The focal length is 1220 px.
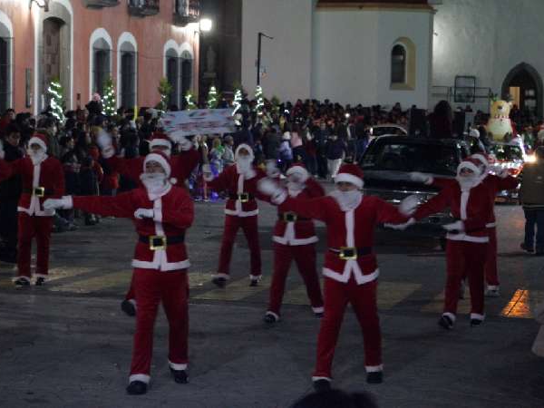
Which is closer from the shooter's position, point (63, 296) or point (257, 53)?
point (63, 296)

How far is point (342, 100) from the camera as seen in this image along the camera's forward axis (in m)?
49.7

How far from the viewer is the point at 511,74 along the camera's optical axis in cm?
5281

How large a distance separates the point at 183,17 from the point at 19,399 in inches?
1066

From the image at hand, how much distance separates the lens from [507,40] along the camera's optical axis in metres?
52.5

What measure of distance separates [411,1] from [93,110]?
2650 cm

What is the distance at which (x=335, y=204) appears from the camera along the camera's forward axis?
10098 mm

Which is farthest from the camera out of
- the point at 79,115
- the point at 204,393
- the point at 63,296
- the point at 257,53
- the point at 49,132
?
the point at 257,53

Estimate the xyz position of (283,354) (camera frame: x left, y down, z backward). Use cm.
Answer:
(-10, 138, -1119)

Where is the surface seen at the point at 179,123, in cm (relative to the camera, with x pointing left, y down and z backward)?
(93, -81, -1220)

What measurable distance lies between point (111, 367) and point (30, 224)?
3.96 metres

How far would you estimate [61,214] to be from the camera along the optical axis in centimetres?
2003

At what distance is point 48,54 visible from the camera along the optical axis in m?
26.7

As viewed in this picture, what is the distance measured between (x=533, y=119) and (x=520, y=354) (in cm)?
3759

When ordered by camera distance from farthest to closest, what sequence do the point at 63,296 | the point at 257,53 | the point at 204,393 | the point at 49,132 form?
1. the point at 257,53
2. the point at 49,132
3. the point at 63,296
4. the point at 204,393

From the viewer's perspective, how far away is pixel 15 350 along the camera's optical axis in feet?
36.2

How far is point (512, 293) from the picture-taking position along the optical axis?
15.0m

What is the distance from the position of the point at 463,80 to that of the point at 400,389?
144 ft

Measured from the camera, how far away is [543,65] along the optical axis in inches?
2061

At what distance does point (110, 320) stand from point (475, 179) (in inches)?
161

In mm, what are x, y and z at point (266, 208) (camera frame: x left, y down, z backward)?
(117, 99, -24174)

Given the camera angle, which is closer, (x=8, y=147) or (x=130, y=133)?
(x=8, y=147)

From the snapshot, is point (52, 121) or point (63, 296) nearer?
point (63, 296)
